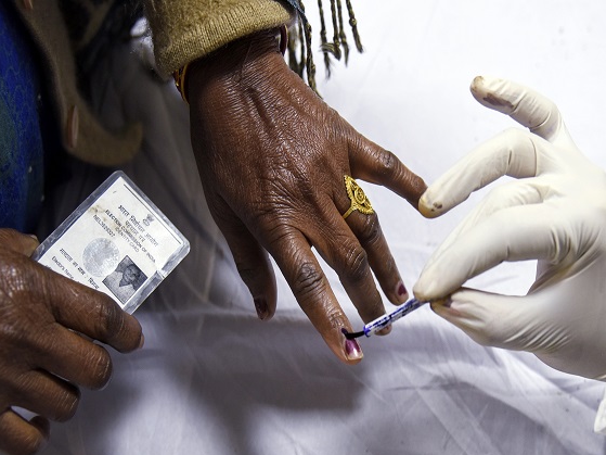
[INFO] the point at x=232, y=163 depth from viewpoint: 19 inches
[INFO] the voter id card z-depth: 19 inches
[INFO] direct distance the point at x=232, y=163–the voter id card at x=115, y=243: 3 inches
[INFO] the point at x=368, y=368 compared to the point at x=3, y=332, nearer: the point at x=3, y=332
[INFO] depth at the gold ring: 19 inches
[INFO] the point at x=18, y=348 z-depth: 17 inches
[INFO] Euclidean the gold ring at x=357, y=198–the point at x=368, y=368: 4 inches
